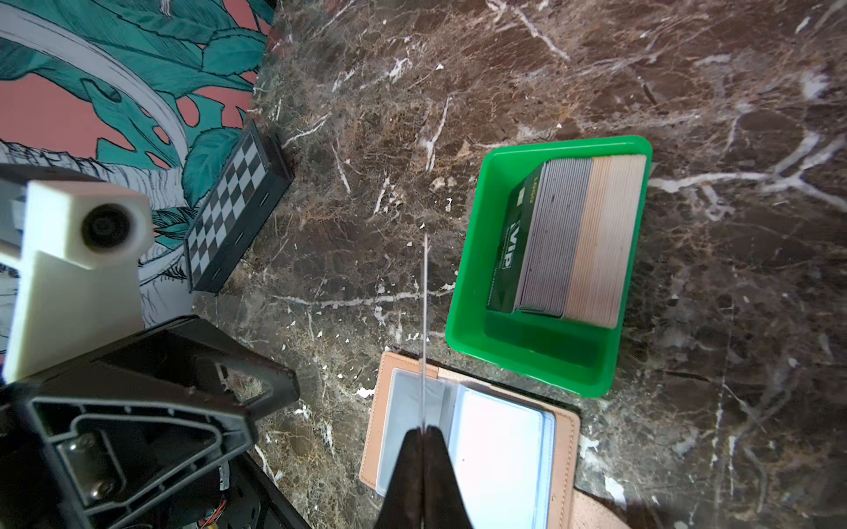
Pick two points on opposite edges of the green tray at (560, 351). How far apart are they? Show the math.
Actual span ≈ 13.1 cm
Opposite edges: (525, 375), (566, 141)
Span in pixels = √((566 − 525)² + (375 − 141)²) = 238 px
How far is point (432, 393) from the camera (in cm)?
23.2
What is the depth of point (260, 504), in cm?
32.4
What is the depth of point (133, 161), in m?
0.497
